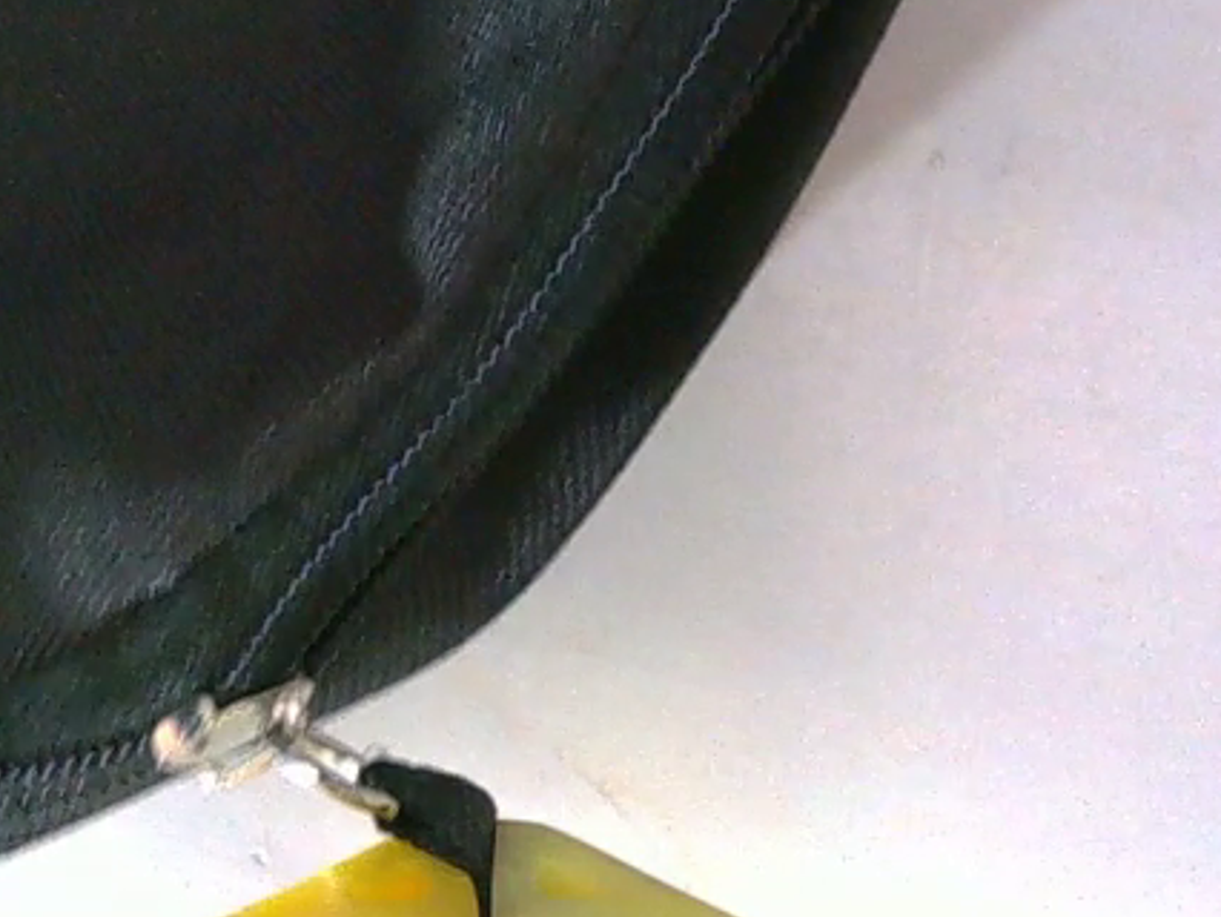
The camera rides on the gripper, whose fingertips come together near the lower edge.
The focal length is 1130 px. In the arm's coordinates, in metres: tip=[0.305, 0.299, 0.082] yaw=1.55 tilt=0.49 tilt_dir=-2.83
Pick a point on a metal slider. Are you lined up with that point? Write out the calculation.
Metal slider: at (236, 735)
Spot straight below the gripper: (565, 727)
Offset right in the image ≈ -0.027 m
Offset up in the image ≈ 0.008 m
Image right, in the arm's axes = (cos(yaw), sin(yaw)) = (cos(1.55), sin(1.55)) = (0.021, 1.000)
Image up, in the arm's axes = (-sin(yaw), cos(yaw)) = (-1.000, 0.021)
Move = offset right × image right + offset up × image up = -0.027 × (0.021, 1.000) + 0.008 × (-1.000, 0.021) = (-0.009, -0.027) m
New position = tip + move = (0.305, 0.299) + (-0.009, -0.027) = (0.296, 0.272) m
Distance to move = √((-0.009)² + (-0.027)²) = 0.028 m
Lined up (within 0.02 m)? 0.028 ≥ 0.02, so no
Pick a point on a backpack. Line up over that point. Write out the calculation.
Backpack: at (139, 230)
Spot straight below the gripper: (565, 727)
Offset right in the image ≈ -0.057 m
Offset up in the image ≈ 0.068 m
Image right, in the arm's axes = (cos(yaw), sin(yaw)) = (cos(1.55), sin(1.55)) = (0.021, 1.000)
Image up, in the arm's axes = (-sin(yaw), cos(yaw)) = (-1.000, 0.021)
Move = offset right × image right + offset up × image up = -0.057 × (0.021, 1.000) + 0.068 × (-1.000, 0.021) = (-0.069, -0.056) m
New position = tip + move = (0.305, 0.299) + (-0.069, -0.056) = (0.236, 0.243) m
Distance to move = √((-0.069)² + (-0.056)²) = 0.089 m
Lined up to begin with (within 0.02 m)? 0.089 ≥ 0.02, so no
